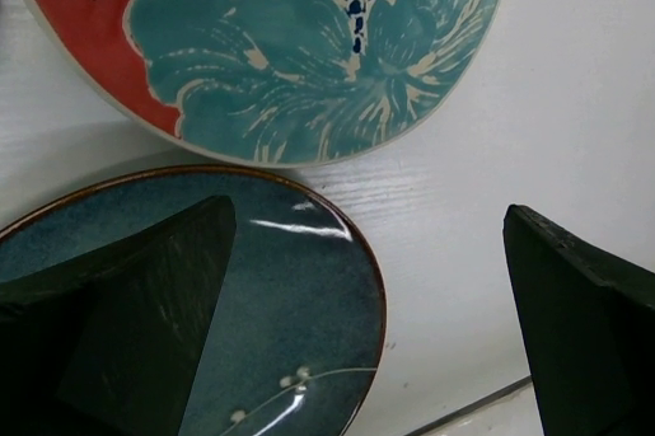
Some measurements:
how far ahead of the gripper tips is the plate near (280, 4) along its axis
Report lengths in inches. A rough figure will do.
Looks like 4 in.

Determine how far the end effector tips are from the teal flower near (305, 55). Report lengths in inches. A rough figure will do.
4 in.

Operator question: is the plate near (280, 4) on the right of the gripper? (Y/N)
N

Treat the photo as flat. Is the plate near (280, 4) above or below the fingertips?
The plate near (280, 4) appears above the fingertips in the photo.

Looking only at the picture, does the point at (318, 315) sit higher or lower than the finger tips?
In the picture, the point at (318, 315) appears lower than the finger tips.

